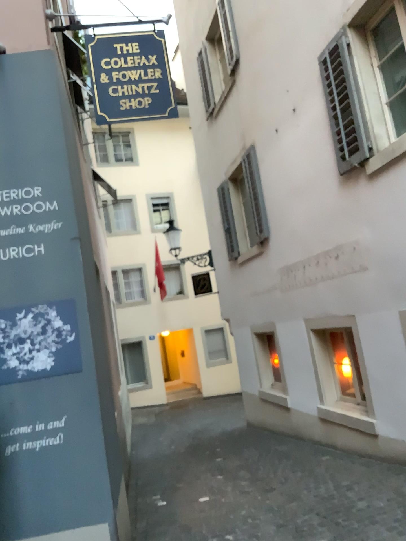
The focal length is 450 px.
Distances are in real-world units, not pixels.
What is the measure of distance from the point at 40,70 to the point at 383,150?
312 centimetres

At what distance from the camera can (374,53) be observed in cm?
447

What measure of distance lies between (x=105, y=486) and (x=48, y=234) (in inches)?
69.1

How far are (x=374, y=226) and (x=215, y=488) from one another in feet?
10.6

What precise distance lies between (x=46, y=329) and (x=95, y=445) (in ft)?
2.78

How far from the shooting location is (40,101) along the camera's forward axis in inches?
134

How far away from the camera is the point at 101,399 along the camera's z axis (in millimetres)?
3322

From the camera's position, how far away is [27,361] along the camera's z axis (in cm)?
308

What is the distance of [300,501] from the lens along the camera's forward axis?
4.14m

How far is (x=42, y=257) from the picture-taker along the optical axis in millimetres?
3219

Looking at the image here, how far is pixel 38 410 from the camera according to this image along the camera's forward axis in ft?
9.97

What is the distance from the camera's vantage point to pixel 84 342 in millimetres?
3139

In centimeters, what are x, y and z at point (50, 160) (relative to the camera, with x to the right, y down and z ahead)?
(-111, -77, 334)

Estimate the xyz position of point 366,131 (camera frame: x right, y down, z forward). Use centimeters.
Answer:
(163, -133, 452)

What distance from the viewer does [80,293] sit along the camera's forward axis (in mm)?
3188

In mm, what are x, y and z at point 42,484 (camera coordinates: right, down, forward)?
(-1037, 1424, 2949)

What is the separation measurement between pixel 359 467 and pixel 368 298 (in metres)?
1.83
